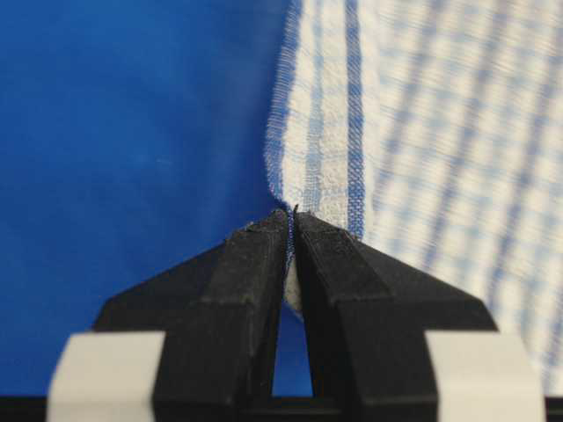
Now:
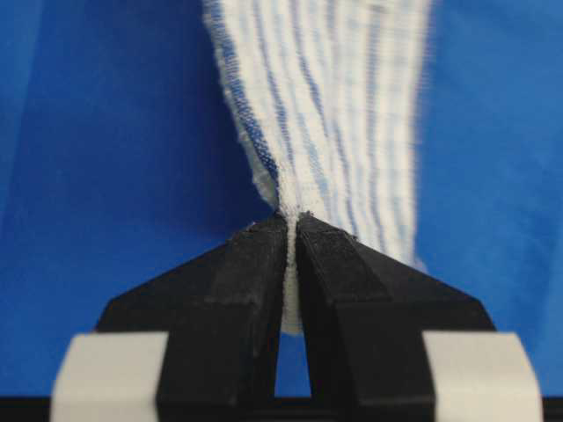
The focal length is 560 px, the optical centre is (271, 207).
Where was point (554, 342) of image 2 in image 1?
out of view
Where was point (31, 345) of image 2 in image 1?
out of view
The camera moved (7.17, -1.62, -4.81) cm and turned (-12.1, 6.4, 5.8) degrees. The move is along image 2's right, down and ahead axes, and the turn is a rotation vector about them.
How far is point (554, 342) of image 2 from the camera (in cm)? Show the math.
Same point in image 1: out of view, so can't triangulate
Depth by eye ≈ 26.0 cm
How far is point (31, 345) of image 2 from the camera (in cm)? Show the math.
Same point in image 1: out of view, so can't triangulate
Depth by eye ≈ 25.9 cm
